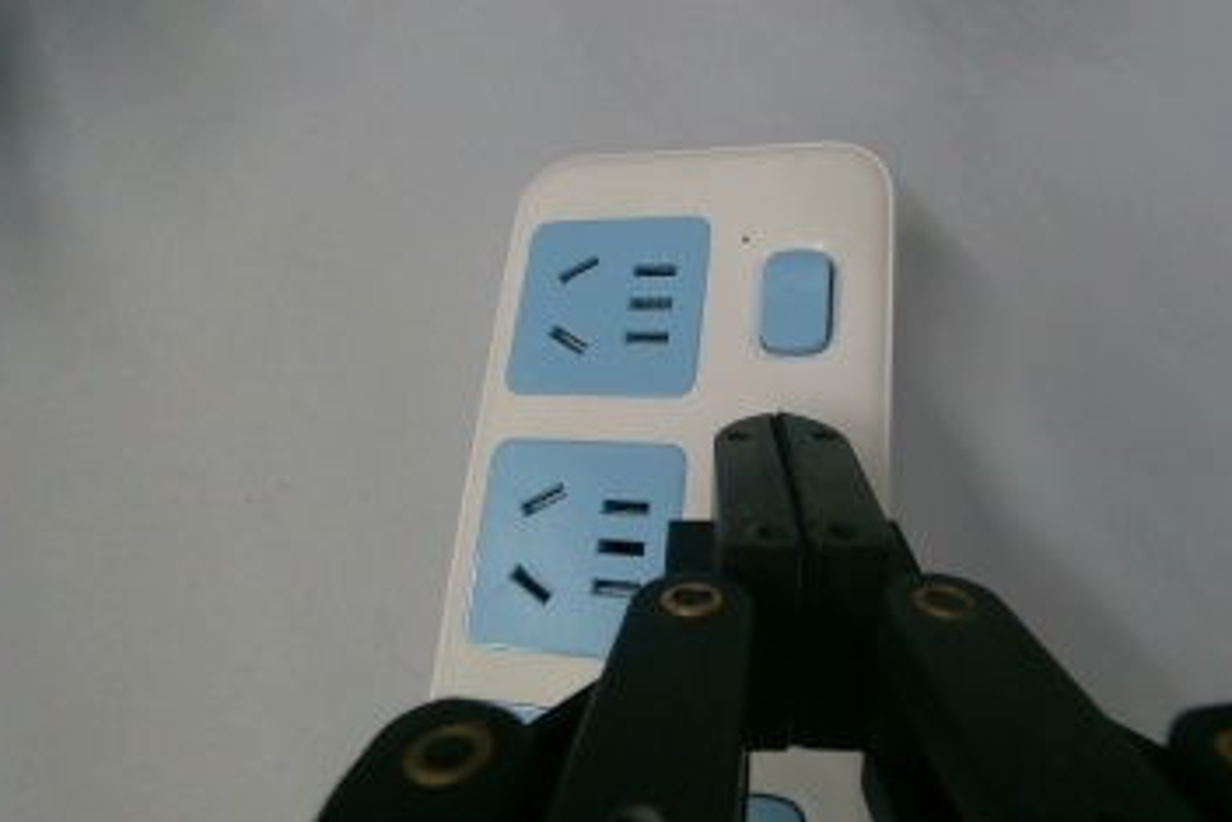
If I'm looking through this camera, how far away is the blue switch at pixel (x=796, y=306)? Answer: 12.4 centimetres
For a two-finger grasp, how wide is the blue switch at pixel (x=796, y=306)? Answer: 1.1 centimetres
